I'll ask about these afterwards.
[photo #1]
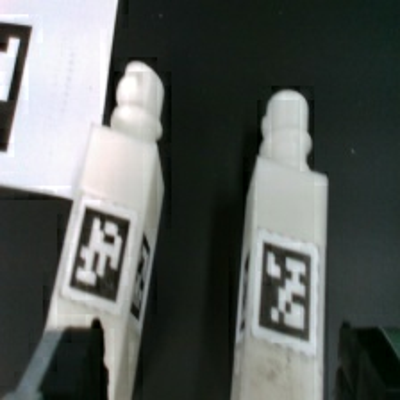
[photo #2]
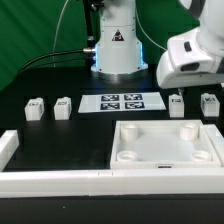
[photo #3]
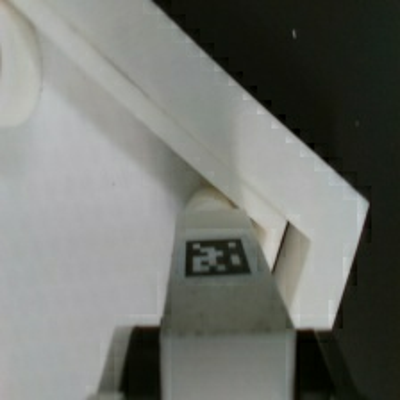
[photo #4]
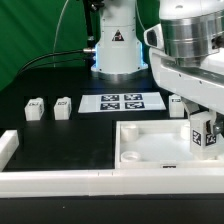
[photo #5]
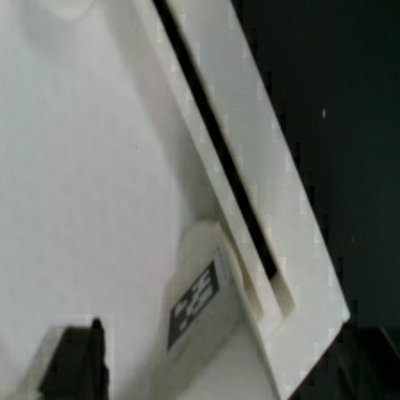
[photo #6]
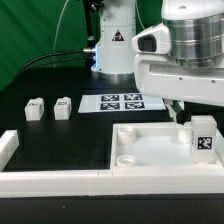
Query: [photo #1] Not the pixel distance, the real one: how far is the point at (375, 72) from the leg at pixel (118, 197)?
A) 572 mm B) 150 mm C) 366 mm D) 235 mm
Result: B
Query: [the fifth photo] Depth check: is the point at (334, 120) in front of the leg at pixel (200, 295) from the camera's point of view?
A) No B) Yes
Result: A
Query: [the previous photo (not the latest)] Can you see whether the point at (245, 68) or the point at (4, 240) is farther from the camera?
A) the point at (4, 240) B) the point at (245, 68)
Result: A
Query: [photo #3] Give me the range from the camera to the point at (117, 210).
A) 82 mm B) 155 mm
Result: B
